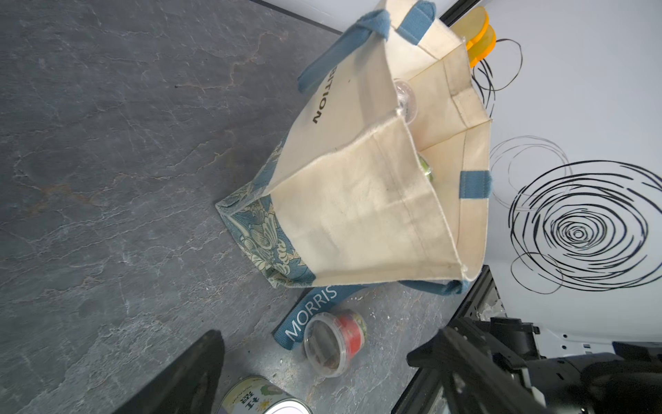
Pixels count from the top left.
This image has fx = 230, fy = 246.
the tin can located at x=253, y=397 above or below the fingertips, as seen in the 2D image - below
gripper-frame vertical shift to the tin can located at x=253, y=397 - 6.4 inches down
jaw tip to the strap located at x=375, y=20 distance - 7.8 inches
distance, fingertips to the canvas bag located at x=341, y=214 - 4.3 inches
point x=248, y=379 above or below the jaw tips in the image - below
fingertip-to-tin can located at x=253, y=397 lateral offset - 2.8 inches to the left
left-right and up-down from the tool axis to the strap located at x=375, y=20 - 1.4 inches to the right / 5.0 inches up
